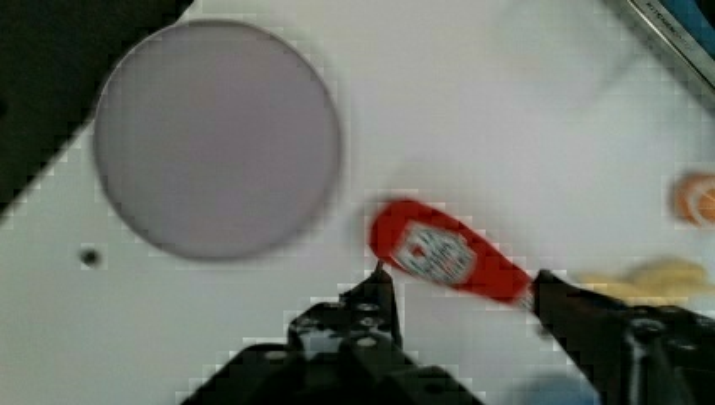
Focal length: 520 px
the Ketchup at (447, 253) tip-to-tip length (metres): 0.164
the Ketchup at (447, 253) width, estimated (metres): 0.064
viewer distance to the Ketchup at (447, 253) (metres): 0.514
the round grey plate at (218, 140) depth (metres): 0.501
